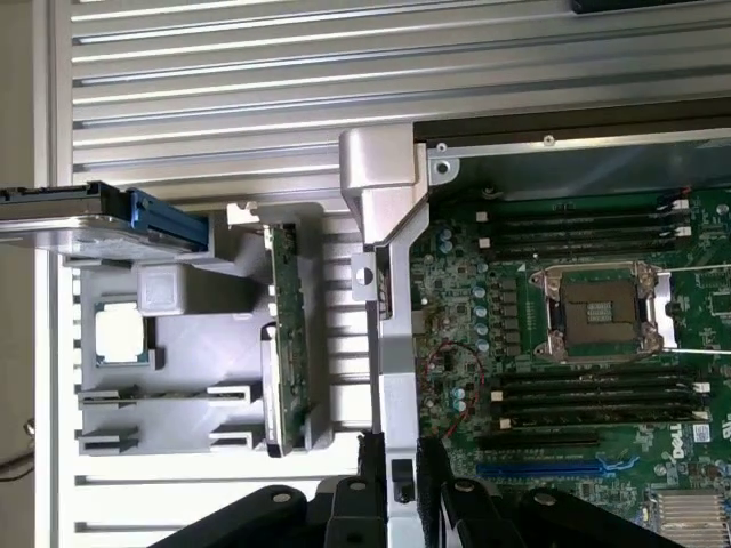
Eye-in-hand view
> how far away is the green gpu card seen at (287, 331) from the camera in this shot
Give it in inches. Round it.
About 12in.
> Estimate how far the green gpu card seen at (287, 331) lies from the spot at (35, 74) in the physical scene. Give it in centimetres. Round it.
~37cm
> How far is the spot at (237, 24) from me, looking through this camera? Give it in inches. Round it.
Depth: 16in.
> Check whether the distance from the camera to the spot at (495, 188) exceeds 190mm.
yes
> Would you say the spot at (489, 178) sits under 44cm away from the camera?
yes
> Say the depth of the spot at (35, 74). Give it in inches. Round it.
The depth is 17in.
